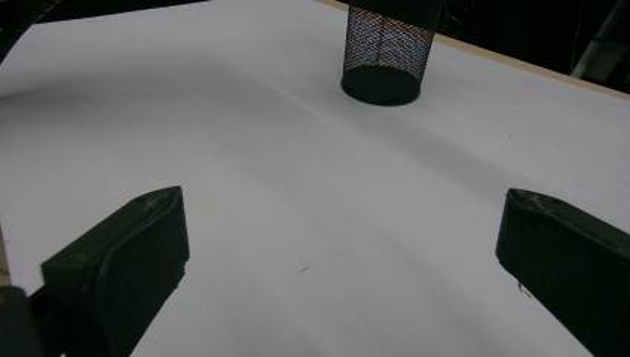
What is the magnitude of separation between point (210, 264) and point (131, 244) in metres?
0.120

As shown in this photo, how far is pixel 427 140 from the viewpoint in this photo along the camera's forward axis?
0.891 ft

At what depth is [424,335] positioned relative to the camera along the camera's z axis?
150mm

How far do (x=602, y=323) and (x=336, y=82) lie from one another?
1.043 ft

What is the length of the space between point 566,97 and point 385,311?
1.073 ft

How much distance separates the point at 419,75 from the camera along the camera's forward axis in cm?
30.6

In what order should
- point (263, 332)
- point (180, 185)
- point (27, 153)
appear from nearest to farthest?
point (263, 332) → point (180, 185) → point (27, 153)

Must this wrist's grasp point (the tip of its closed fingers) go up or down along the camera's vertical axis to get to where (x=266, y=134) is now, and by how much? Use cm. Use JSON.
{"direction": "up", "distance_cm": 4.3}

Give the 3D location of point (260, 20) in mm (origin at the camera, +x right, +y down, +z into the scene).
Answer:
(-86, -254, 517)

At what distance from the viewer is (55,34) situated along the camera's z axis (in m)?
0.440

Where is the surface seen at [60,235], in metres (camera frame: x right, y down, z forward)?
(-0.149, 0.034, 0.188)

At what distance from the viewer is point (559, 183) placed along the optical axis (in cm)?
23.3

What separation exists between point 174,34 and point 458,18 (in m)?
1.607

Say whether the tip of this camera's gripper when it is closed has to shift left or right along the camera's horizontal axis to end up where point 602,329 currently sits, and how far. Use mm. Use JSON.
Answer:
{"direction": "right", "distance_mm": 48}

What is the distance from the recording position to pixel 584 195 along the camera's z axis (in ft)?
0.737

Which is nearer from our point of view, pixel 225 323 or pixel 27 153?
pixel 225 323

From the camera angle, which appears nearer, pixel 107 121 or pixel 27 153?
pixel 27 153

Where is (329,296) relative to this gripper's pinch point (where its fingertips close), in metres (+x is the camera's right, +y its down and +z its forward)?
(-0.001, 0.053, 0.051)

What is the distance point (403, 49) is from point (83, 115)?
290 mm

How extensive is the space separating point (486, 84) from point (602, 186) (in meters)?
0.167

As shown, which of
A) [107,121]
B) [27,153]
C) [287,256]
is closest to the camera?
[287,256]

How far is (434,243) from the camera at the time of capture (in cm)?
19.1

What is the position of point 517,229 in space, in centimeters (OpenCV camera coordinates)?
(5.1, 1.3, 8.0)

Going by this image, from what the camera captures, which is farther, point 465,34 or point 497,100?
point 465,34

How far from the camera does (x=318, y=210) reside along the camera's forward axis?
208 millimetres

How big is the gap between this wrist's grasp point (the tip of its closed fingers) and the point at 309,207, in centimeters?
10.0

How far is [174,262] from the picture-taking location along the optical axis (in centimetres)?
8.0
